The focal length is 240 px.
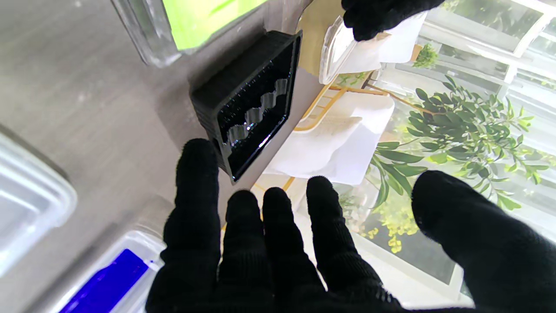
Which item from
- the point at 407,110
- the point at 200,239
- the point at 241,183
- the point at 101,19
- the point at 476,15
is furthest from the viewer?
the point at 476,15

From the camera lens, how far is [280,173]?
1.783 feet

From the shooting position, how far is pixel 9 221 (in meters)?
0.127

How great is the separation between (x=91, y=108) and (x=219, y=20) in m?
0.100

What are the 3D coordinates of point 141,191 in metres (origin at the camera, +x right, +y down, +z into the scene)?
(-0.131, 0.034, 0.218)

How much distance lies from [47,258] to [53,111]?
11.3 centimetres

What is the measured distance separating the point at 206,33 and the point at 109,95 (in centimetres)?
7.4

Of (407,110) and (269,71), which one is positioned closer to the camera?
(269,71)

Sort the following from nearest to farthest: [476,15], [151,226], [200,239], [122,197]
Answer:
[200,239], [122,197], [151,226], [476,15]

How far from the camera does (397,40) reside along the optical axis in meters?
0.701

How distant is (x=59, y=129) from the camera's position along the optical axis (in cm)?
12.9

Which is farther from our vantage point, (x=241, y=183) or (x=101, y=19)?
(x=241, y=183)

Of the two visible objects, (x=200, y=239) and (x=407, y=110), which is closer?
(x=200, y=239)

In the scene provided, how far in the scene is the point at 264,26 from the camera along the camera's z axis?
264 mm

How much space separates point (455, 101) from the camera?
58.2 centimetres

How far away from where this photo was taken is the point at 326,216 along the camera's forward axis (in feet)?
0.409

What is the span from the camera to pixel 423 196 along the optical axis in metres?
0.078

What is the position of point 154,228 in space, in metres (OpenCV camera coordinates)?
(-0.147, 0.084, 0.269)

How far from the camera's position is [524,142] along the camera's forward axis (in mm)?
511

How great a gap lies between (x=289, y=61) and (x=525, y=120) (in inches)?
24.55

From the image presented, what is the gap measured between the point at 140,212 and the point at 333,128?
1.422 ft

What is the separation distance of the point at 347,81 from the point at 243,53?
0.451 meters

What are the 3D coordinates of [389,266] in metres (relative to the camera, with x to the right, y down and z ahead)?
(0.192, 0.202, 0.428)
